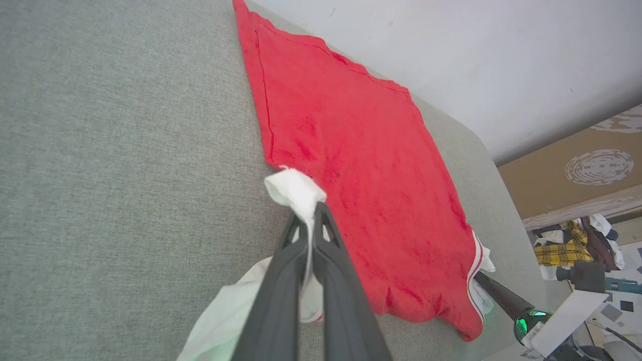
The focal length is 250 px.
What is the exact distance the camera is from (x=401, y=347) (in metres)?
0.23

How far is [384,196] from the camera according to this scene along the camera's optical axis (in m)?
0.28

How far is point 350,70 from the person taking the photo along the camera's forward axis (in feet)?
1.27

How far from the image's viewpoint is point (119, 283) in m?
0.14

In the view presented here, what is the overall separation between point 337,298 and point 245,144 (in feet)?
0.57

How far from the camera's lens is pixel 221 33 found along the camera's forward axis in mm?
263

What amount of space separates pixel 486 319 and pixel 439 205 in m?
0.17

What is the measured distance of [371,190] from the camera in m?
0.28

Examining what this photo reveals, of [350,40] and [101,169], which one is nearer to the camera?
[101,169]

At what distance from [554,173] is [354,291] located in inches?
45.20

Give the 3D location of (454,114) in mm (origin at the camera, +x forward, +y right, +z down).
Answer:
(828, 454, -202)

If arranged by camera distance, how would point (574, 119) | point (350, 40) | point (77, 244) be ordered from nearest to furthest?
point (77, 244) → point (350, 40) → point (574, 119)

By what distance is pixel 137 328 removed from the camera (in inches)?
5.49

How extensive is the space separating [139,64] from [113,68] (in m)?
0.02

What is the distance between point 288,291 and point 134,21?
0.27 metres

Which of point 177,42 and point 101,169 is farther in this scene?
point 177,42

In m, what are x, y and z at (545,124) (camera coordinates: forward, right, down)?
(0.914, 0.863, -0.189)

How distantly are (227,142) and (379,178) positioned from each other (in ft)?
0.57

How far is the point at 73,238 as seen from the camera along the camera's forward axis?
0.13 metres

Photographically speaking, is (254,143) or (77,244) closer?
(77,244)

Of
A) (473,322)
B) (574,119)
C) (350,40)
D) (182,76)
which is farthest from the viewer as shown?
(574,119)

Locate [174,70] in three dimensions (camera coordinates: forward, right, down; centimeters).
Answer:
(20.8, -12.3, -8.8)

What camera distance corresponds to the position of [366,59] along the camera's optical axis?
618 mm
